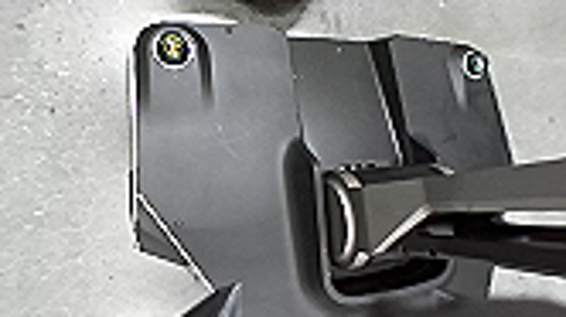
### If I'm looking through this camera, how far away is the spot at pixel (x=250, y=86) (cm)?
45.4 cm.

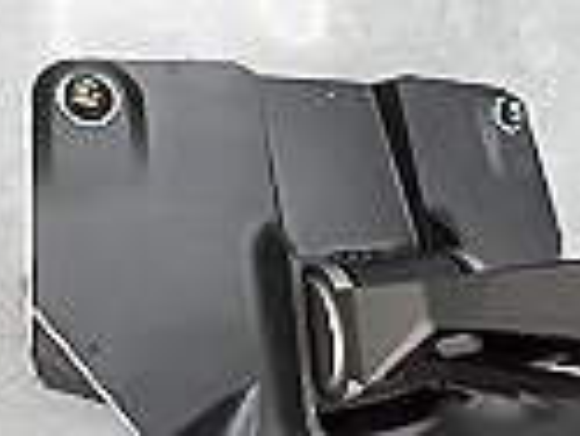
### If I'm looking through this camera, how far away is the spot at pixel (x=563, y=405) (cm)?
19.1 cm.

